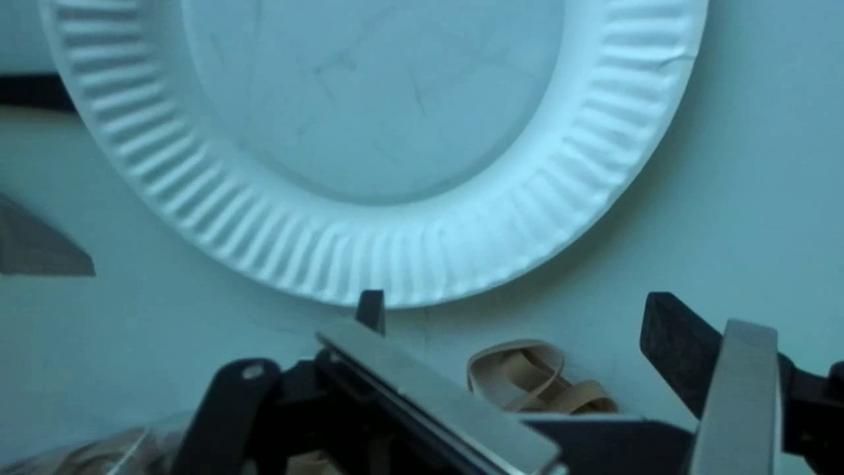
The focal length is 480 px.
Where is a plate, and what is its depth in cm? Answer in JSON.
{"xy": [376, 144], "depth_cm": 19.3}
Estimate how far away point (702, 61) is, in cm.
17.7
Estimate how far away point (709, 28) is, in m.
0.17
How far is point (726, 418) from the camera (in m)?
0.09
